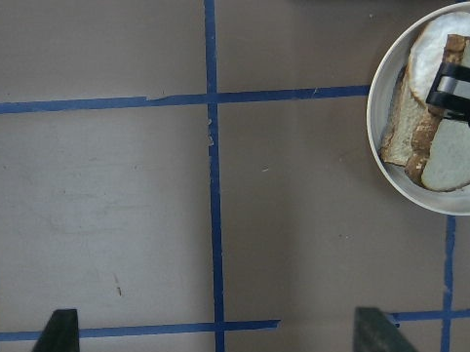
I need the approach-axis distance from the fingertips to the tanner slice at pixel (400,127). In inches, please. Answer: 11 inches
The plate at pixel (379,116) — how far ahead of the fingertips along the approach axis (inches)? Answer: 11 inches
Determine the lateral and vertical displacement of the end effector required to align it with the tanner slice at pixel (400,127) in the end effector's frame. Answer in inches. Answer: 8 inches to the right, 2 inches up
